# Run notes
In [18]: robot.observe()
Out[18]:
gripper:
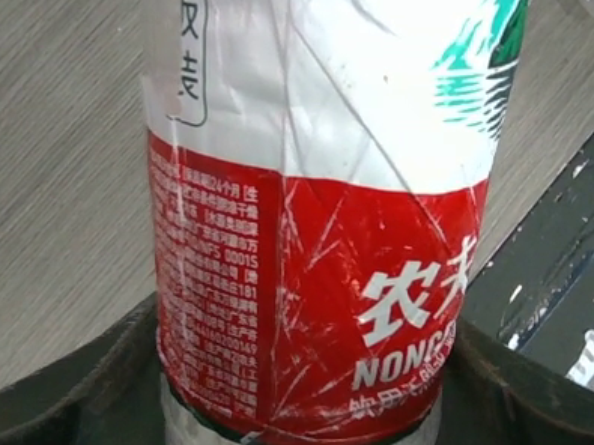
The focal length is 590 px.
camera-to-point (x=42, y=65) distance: 288 mm
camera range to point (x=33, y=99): 288 mm
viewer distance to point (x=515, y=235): 380 mm
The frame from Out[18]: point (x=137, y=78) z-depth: 301 mm
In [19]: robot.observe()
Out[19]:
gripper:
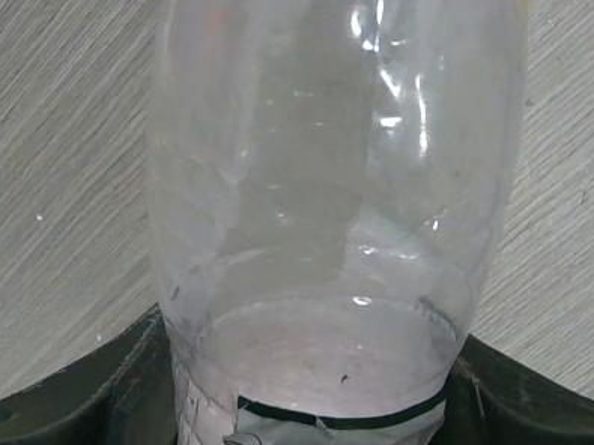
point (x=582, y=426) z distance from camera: 65 mm
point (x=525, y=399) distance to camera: 79 mm
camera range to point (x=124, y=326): 323 mm
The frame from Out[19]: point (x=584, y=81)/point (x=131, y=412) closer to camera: point (x=131, y=412)
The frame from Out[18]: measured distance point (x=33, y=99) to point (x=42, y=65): 17 mm
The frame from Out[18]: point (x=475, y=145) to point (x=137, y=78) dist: 253 mm
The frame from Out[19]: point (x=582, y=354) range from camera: 276 mm
